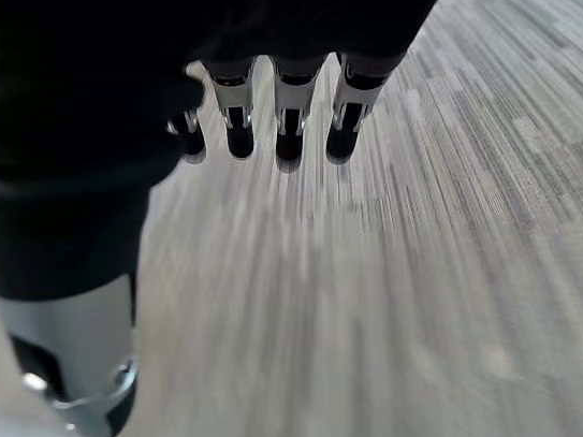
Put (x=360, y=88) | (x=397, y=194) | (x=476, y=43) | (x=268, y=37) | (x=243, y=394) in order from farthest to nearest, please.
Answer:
(x=476, y=43)
(x=397, y=194)
(x=243, y=394)
(x=360, y=88)
(x=268, y=37)

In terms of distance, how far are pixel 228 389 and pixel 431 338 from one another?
0.413 meters

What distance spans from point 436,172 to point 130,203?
0.858m

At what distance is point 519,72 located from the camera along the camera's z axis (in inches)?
36.17

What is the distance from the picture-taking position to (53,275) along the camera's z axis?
0.057 meters

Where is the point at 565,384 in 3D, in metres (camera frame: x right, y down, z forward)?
(0.391, 0.240, 0.508)

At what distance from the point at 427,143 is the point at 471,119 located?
0.112m

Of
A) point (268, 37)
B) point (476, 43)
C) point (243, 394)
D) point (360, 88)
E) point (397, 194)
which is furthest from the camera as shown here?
point (476, 43)

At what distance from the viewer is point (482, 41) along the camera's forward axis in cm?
105.1

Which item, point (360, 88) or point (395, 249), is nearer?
point (360, 88)

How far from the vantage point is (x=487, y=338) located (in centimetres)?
58.2

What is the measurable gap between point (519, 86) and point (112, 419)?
1068mm

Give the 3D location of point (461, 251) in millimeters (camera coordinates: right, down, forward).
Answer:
(327, 66, 690)

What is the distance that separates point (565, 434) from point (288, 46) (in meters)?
0.631

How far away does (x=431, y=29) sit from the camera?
120.9cm

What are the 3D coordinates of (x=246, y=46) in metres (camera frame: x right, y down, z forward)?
(-0.012, -0.045, 0.091)

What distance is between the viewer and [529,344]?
1.824ft

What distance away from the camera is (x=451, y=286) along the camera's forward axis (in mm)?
655

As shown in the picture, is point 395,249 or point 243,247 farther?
point 243,247

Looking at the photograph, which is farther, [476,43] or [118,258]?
[476,43]

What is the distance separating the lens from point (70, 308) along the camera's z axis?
6.2cm

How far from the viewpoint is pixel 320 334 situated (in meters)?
0.689

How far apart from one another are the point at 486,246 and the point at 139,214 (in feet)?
2.397
